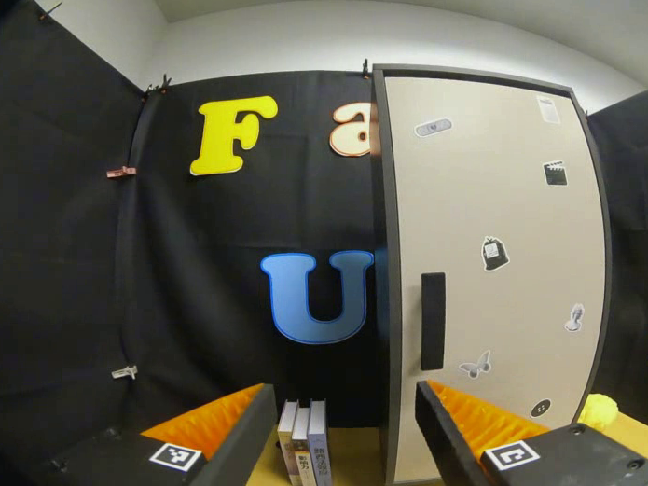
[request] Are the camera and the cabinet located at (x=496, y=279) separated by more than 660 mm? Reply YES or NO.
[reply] NO
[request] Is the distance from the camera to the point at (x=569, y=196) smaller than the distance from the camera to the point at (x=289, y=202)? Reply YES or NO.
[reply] YES
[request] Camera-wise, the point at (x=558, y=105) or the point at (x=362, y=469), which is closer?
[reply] point at (x=558, y=105)
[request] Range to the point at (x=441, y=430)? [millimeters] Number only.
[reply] 91
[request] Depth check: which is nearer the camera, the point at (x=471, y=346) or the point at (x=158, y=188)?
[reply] point at (x=471, y=346)
